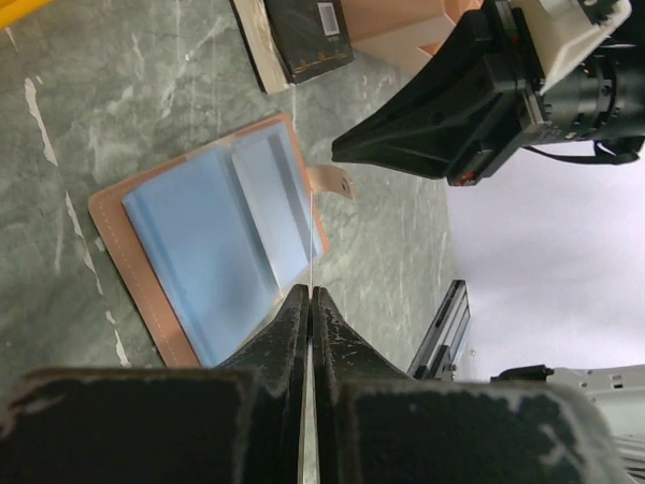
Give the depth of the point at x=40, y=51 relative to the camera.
The z-distance from the camera to the point at x=40, y=51 is 0.151 m.
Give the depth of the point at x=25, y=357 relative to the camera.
The z-distance from the camera to the point at x=25, y=357 is 0.142 m.
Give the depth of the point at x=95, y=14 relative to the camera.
The z-distance from the camera to the point at x=95, y=14 is 0.171 m.
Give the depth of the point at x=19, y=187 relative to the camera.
The z-distance from the camera to the point at x=19, y=187 is 0.143 m.
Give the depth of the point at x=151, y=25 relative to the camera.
The z-distance from the camera to the point at x=151, y=25 is 0.195 m.
